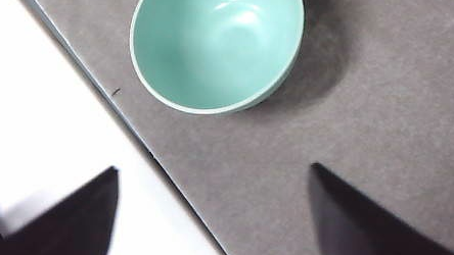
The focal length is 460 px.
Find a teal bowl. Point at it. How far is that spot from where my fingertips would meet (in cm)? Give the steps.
Where the fingertips would meet: at (216, 179), depth ≈ 12.3 cm
Teal bowl: at (219, 18), depth ≈ 35.4 cm
Ahead = object depth − fingertip depth = 35.4 − 12.3 = 23.1 cm
Right of the fingertips ≈ 0.4 cm
Down from the fingertips ≈ -6.8 cm
Total distance = √(ahead² + right² + down²) = √(23.1² + 0.4² + (-6.8)²) = 24.1 cm
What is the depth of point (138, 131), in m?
0.36
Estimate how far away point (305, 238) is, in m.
0.30
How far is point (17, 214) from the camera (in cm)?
36.7
